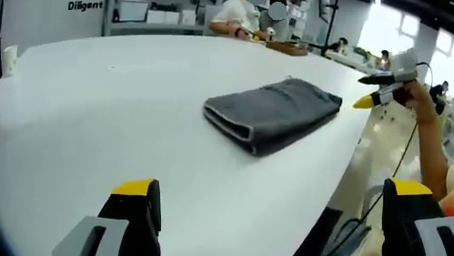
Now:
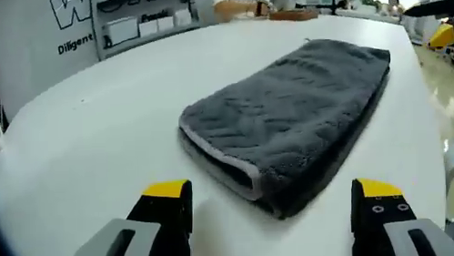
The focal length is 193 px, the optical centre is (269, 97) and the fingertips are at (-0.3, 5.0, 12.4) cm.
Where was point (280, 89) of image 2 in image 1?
[264, 103]
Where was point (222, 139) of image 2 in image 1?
[235, 116]
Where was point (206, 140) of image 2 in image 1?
[227, 115]
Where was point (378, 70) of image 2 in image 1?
[327, 109]
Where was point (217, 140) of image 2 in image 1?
[233, 116]
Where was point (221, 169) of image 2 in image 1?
[230, 129]
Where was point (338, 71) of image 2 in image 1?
[301, 102]
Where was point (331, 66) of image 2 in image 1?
[298, 98]
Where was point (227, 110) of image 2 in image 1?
[238, 105]
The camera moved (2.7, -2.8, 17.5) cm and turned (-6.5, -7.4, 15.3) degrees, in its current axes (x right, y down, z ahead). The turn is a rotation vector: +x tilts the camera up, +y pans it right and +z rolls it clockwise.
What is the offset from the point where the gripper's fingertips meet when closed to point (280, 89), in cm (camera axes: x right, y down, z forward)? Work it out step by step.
In image 1: (264, 103)
Lens distortion: small
With the camera's turn undone = (264, 103) rotated by (6.5, 7.4, -15.3) degrees = (288, 79)
Disparity in y = 79 - 89 = -10 px
Pixels from centre = 79 - 97 = -18 px
Depth = (focal length × move down - pixels from centre × move ahead) / disparity = (193 × (-2.8) - (-18) × 17.5) / (-10) = (-540.4 - (-315)) / (-10) = -225.4 / (-10) = 22.5 cm
Right of the camera = (x - centre x) × depth / focal length = (280 - 269) × 22.5 / 193 = 1.3 cm
Down from the camera = (y - centre y) × depth / focal length = (89 - 97) × 22.5 / 193 = -0.9 cm
Offset = (right, down, depth) - fingertips = (1.3, -0.9, 22.5) - (-0.3, 5.0, 12.4) = (1.6, -5.9, 10.1) cm
Is that point where the fingertips would close? no
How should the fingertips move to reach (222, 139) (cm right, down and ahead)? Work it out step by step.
In image 1: (235, 116)
Lens distortion: small
With the camera's turn undone = (235, 116) rotated by (6.5, 7.4, -15.3) degrees = (263, 99)
Disparity in x = 263 - 222 = 41 px
Pixels from centre = 263 - 269 = -6 px
Depth = (focal length × move right - pixels from centre × move ahead) / disparity = (193 × 2.7 - (-6) × 17.5) / 41 = (521.1 - (-105)) / 41 = 626.1 / 41 = 15.3 cm
Right of the camera ≈ -3.9 cm
Down from the camera ≈ 3.5 cm
Offset = (right, down, depth) - fingertips = (-3.9, 3.5, 15.3) - (-0.3, 5.0, 12.4) = (-3.6, -1.5, 2.9) cm
Is that point where the fingertips would close? no
